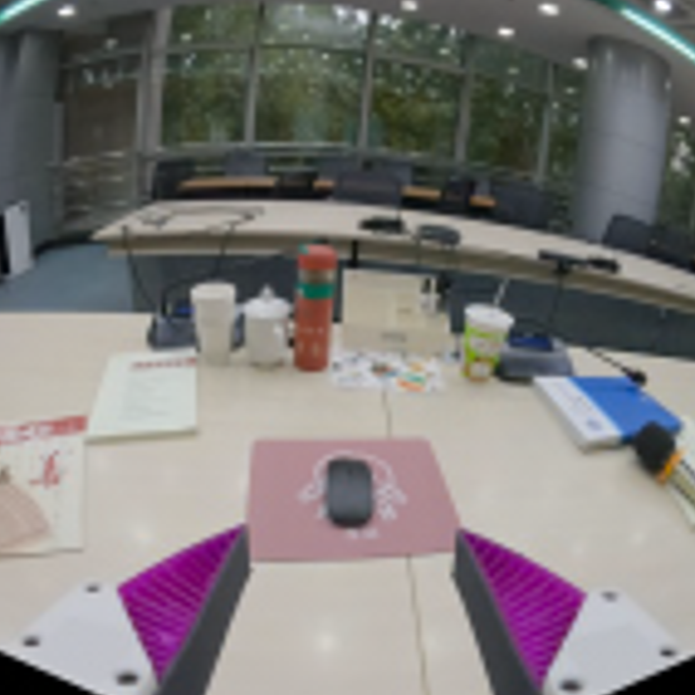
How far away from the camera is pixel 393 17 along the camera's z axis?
4043mm

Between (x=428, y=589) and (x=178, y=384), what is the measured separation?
1.694ft

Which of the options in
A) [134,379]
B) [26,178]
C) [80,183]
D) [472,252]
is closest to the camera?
[134,379]

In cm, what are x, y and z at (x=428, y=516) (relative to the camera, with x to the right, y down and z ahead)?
(10.0, 20.8, 49.7)

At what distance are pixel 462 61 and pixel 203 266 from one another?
454.8 cm

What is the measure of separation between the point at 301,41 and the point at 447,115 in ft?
6.773

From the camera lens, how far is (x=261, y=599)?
375 mm

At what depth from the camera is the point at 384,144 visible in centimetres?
493.9

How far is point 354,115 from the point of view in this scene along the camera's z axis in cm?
471.2

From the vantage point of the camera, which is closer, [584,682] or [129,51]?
[584,682]

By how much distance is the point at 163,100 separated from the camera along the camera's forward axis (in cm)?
425.5

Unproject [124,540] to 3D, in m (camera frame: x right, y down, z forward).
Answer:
(-0.261, 0.220, 0.412)

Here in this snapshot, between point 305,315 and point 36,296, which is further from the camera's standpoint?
point 36,296

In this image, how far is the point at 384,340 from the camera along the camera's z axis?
87.2cm

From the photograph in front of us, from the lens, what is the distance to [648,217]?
3.388 meters

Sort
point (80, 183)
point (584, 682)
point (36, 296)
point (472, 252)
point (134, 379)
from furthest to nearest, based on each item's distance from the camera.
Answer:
point (80, 183) > point (36, 296) > point (472, 252) > point (134, 379) > point (584, 682)

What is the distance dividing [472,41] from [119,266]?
4.926m

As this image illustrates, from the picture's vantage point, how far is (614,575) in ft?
1.319

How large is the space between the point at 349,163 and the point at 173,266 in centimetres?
308.7

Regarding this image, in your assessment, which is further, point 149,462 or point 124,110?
point 124,110

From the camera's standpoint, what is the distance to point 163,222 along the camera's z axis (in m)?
1.942

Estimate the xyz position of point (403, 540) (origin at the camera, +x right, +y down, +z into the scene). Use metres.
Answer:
(0.065, 0.224, 0.460)

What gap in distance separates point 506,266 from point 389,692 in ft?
6.099
